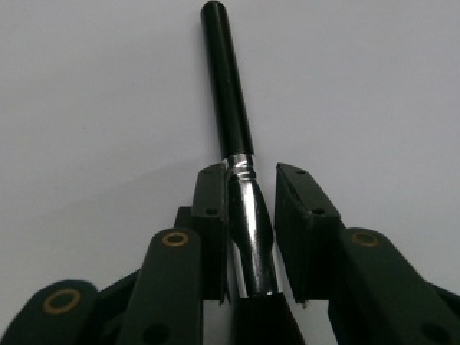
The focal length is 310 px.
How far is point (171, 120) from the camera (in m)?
0.123
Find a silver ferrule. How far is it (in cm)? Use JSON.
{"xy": [250, 230], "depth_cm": 8.8}
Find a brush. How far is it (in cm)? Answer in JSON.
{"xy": [266, 325], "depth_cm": 7.9}
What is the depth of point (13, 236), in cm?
10.5
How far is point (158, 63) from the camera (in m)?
0.132
